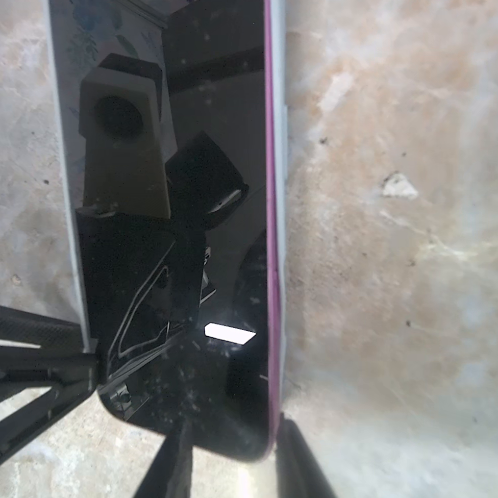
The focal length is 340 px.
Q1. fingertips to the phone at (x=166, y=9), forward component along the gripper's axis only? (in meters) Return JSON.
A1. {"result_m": 0.06}

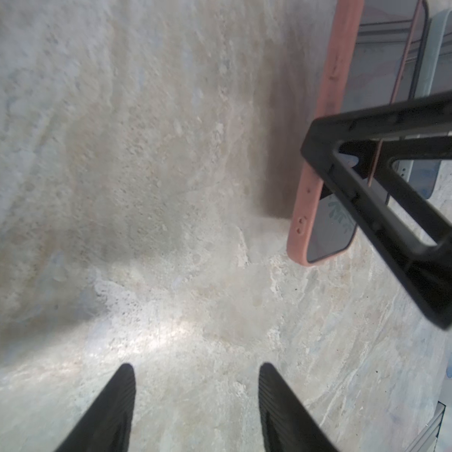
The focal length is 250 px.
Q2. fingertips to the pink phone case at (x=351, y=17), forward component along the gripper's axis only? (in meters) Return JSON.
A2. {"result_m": 0.06}

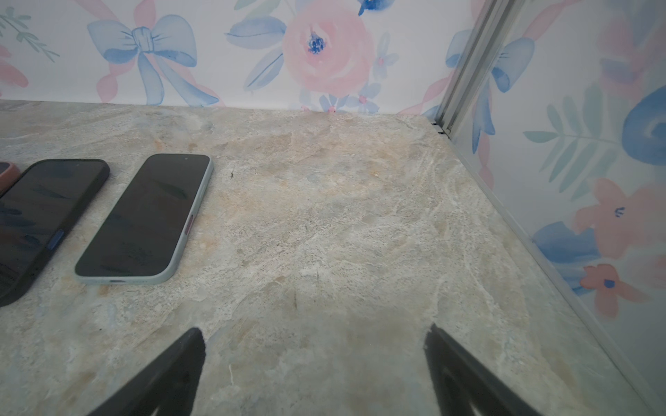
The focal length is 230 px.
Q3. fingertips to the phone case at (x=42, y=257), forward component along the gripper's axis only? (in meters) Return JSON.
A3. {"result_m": 0.09}

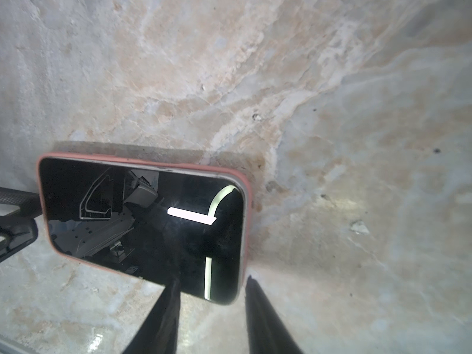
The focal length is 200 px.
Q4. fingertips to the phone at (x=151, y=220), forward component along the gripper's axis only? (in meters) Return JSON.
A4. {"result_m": 0.02}

